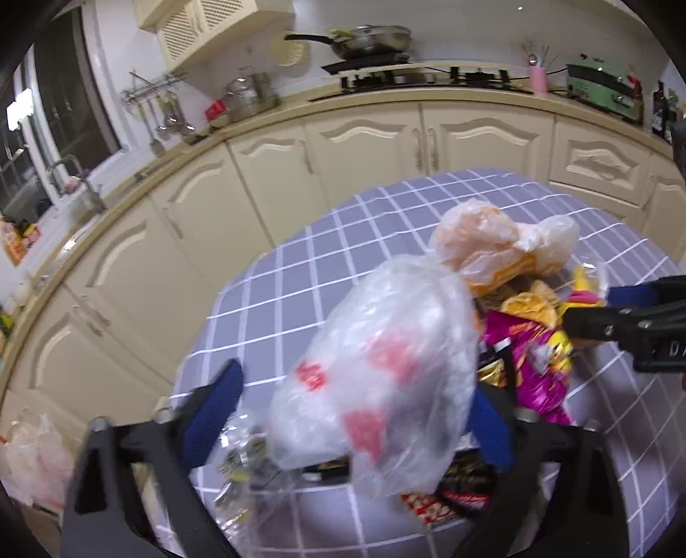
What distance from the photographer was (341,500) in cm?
10.7

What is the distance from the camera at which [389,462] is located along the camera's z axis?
73 mm

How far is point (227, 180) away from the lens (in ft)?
3.27

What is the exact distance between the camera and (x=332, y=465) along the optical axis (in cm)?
11.8

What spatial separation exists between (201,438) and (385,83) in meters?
1.00

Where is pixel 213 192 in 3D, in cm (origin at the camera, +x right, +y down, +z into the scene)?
(-54.3, -38.8, 94.8)

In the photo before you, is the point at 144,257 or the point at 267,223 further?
the point at 267,223

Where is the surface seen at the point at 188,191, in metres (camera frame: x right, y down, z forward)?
(-0.601, -0.365, 0.838)

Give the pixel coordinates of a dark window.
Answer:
(56, 107)

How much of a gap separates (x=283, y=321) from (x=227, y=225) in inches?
39.46

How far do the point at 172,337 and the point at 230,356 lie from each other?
0.90m

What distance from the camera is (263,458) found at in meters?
0.12

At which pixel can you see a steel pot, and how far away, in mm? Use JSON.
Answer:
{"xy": [248, 97], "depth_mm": 1028}

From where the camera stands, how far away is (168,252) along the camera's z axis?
0.81 metres

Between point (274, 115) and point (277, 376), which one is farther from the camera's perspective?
point (274, 115)

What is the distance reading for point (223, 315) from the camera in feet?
0.74

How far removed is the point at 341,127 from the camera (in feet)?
2.47

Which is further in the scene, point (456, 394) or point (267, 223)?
point (267, 223)

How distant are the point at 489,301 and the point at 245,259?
1.18 m

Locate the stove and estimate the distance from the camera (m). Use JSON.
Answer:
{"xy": [423, 77], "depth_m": 0.609}

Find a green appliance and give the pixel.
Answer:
(605,86)
